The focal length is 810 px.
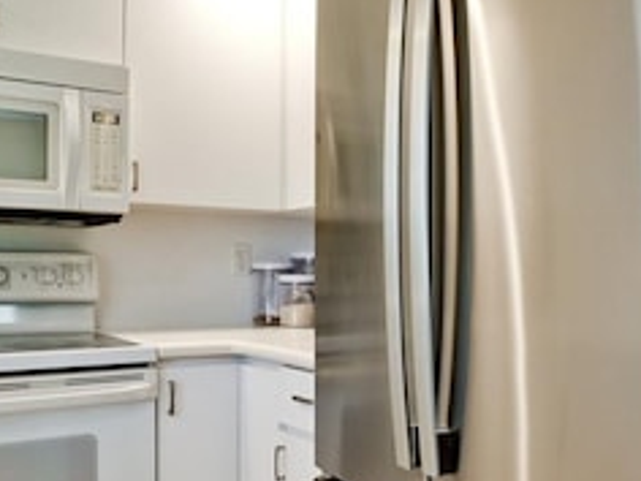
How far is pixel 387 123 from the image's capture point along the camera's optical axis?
1.26 m

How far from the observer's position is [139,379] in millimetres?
2186

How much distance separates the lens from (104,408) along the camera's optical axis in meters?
2.14

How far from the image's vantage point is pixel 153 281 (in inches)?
112

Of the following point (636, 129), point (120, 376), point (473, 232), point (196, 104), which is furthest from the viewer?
point (196, 104)

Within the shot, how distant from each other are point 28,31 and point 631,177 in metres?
1.94

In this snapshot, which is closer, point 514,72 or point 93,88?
point 514,72

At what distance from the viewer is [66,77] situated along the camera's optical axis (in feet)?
7.82

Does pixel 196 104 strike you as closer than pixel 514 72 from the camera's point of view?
No

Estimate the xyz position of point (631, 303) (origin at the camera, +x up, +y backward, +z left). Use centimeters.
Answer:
(-8, -94, -38)

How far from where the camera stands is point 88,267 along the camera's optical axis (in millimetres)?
2687

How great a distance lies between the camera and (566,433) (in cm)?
102

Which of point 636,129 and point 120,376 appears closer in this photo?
point 636,129

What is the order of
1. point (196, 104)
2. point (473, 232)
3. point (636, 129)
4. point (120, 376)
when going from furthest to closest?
1. point (196, 104)
2. point (120, 376)
3. point (473, 232)
4. point (636, 129)

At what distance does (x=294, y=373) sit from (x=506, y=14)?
1161mm

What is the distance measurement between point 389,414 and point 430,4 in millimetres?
656

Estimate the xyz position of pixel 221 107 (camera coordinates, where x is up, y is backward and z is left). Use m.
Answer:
(0.43, -2.69, 0.30)

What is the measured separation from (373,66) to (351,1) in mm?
150

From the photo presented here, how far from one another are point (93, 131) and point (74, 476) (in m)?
0.94

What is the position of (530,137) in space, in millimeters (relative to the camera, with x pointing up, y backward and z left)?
(141, -1076, -290)

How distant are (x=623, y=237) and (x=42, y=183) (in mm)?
1825

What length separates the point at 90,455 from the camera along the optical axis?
2135 millimetres

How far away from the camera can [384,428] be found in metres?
1.36
